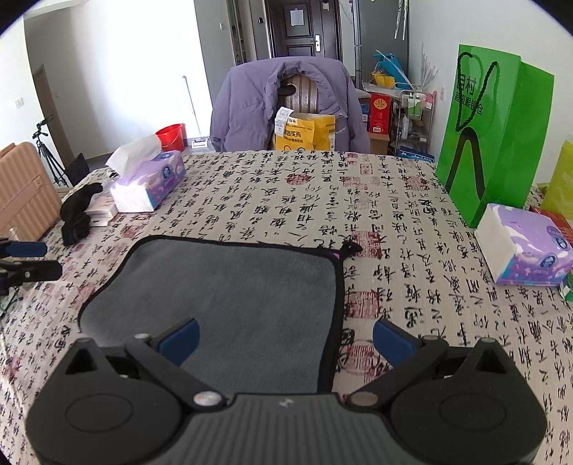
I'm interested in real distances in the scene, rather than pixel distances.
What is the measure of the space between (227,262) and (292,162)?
0.961 ft

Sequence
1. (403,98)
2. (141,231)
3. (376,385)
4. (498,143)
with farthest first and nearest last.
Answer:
(403,98) > (141,231) > (498,143) > (376,385)

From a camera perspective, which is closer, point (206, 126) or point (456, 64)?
point (456, 64)

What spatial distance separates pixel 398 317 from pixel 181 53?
117.11 inches

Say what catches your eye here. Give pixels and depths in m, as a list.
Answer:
- tablecloth [393, 200]: 0.403 m
- purple tissue box [149, 185]: 0.414 m
- purple jacket [250, 107]: 0.848 m
- green paper bag [490, 132]: 0.257 m
- towel [229, 296]: 0.286 m

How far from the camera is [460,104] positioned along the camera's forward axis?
1.037ft

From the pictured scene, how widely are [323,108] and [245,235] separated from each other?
2.110 ft

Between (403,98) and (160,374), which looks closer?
(160,374)

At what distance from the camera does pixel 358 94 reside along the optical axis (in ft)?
5.513

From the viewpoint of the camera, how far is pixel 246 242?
36.1 centimetres

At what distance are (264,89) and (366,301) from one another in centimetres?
85.5

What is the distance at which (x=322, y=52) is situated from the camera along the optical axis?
3458 mm

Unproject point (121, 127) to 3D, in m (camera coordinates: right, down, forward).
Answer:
(-2.184, -1.699, 2.680)

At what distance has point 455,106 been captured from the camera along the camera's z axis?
1.109 feet

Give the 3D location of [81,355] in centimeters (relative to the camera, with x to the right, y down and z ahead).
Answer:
(-6.9, 3.3, 6.4)

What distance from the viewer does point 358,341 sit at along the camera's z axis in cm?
24.6

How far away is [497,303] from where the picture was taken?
0.807 ft

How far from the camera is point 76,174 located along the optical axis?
5.139 feet
